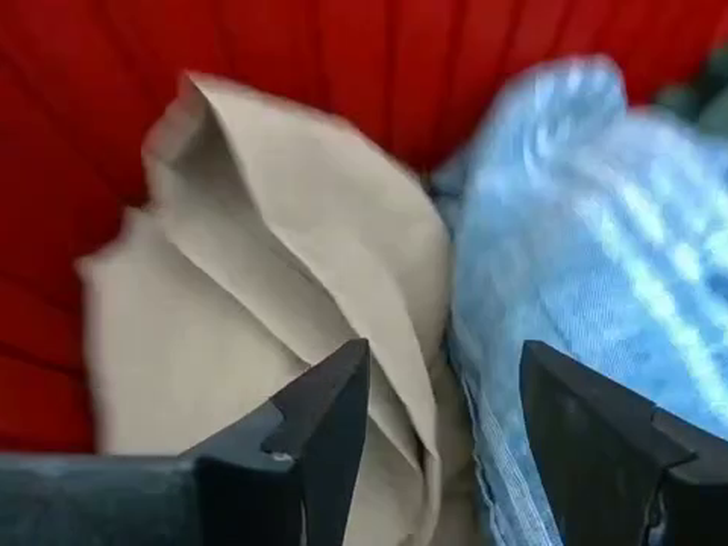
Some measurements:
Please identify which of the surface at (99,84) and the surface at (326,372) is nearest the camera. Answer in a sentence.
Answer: Of the surface at (99,84) and the surface at (326,372), the shallower in depth is the surface at (326,372).
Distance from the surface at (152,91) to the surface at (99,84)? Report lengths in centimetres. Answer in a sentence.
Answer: Measured point to point, the surface at (99,84) and the surface at (152,91) are 1.8 centimetres apart.
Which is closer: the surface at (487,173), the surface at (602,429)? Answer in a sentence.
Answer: Of the surface at (487,173) and the surface at (602,429), nearest the camera position is the surface at (602,429).
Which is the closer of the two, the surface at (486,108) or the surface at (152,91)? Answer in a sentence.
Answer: Weighing the surface at (486,108) against the surface at (152,91) for camera distance, the nearer is the surface at (152,91).
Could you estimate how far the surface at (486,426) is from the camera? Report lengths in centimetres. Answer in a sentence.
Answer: Along the camera's viewing axis, the surface at (486,426) is 16.6 centimetres out.
